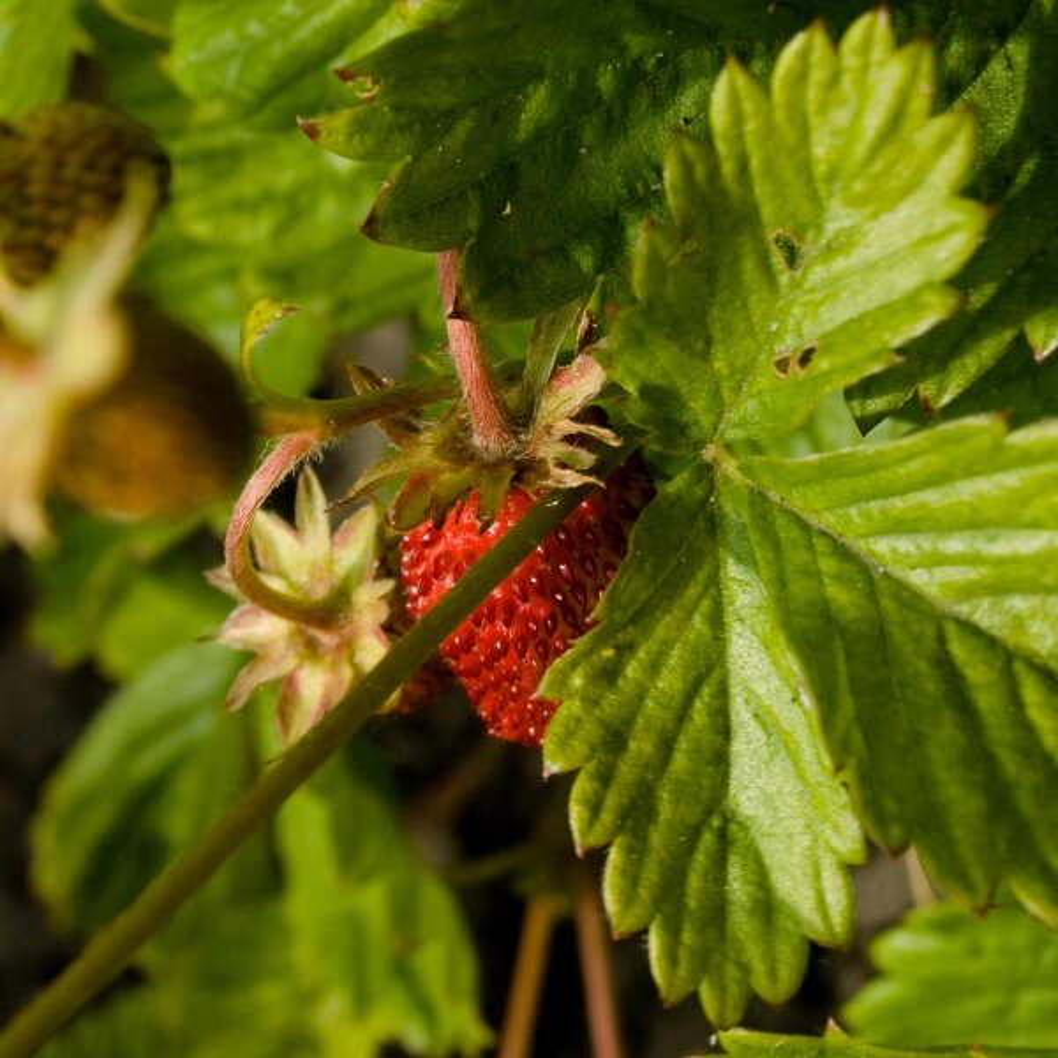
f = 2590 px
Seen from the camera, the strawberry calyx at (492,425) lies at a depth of 120 millimetres.
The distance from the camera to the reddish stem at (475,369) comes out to 119 millimetres.
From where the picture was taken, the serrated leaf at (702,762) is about 119 millimetres away.
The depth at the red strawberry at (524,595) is 124 millimetres.
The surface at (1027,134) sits 122 millimetres from the camera.
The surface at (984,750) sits 112 millimetres from the camera.
